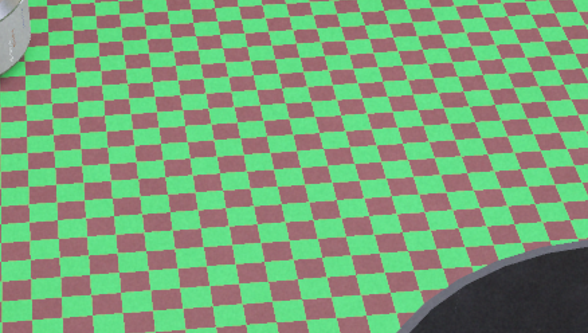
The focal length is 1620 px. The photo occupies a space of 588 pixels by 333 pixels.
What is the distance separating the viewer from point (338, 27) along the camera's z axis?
73.2 centimetres

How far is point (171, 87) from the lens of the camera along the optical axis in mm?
693

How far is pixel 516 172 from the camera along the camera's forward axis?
25.74 inches

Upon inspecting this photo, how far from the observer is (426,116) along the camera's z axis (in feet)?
2.237
